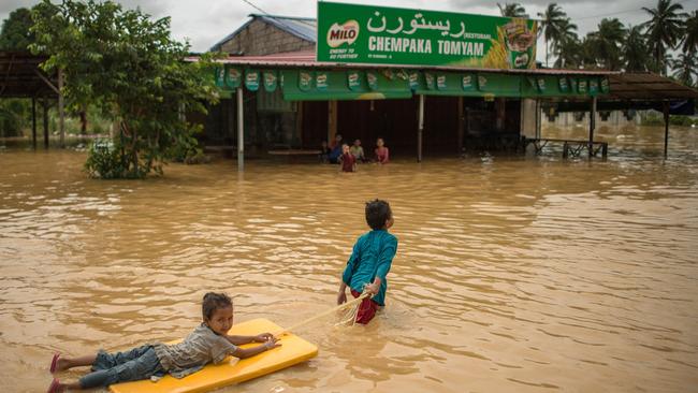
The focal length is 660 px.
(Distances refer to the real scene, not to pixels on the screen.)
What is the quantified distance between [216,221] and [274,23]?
1743 centimetres

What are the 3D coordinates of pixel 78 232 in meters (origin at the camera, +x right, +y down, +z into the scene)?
(-3.58, 0.48, 8.68)

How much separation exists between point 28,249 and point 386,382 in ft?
17.5

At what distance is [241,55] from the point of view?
26453 millimetres

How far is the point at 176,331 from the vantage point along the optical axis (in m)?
5.01

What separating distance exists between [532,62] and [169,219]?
51.7 feet

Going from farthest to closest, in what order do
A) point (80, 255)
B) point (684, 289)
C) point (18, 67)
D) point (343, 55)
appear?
point (18, 67) > point (343, 55) > point (80, 255) > point (684, 289)

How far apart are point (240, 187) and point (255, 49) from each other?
49.3 ft

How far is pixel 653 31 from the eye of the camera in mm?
60969

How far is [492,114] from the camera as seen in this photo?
2719 centimetres

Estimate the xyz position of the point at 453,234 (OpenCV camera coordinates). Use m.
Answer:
(1.40, 0.51, 8.75)

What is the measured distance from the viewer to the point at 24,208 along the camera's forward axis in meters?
10.6

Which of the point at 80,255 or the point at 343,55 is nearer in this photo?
the point at 80,255

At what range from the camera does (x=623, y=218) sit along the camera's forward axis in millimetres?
10047

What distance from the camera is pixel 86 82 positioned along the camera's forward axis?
13.6 meters

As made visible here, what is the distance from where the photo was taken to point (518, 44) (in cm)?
2156

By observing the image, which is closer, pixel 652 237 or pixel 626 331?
pixel 626 331

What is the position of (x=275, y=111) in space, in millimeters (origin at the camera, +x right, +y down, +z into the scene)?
(-2473, -2871, 22047)

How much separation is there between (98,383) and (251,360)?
0.94 metres

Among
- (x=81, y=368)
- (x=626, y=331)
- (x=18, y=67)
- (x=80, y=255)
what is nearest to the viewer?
(x=81, y=368)

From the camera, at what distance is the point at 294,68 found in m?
17.5

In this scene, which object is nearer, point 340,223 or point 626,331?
point 626,331

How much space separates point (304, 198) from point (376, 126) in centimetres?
1246
